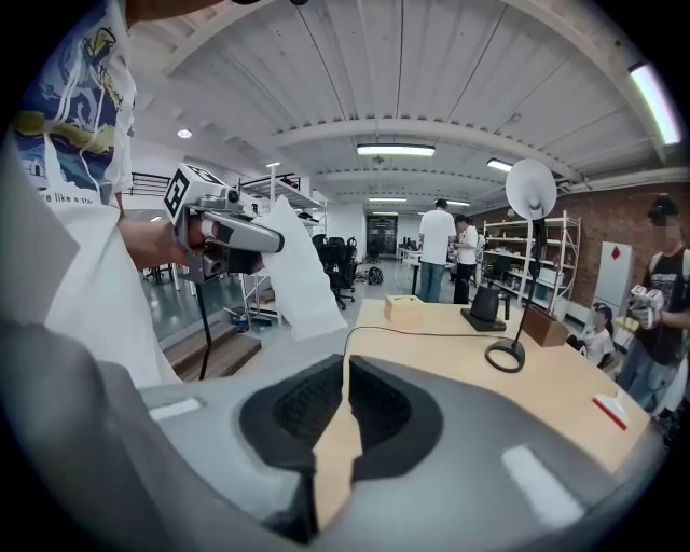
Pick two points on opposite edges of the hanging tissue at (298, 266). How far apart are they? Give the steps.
Actual span ≈ 6.2 cm
Edge pixels: (270, 278), (318, 259)
Span in the image = √((318 - 270)² + (278 - 259)²) = 52 px
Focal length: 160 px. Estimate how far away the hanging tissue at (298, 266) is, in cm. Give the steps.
Distance from the camera = focal length × actual span / span in the image = 160 × 6.2 / 52 = 19.1 cm
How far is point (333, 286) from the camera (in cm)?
259.1
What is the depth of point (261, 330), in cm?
186.3
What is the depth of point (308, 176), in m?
3.50
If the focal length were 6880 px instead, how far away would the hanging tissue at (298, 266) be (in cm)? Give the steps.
Distance from the camera = focal length × actual span / span in the image = 6880 × 6.2 / 52 = 820.3 cm
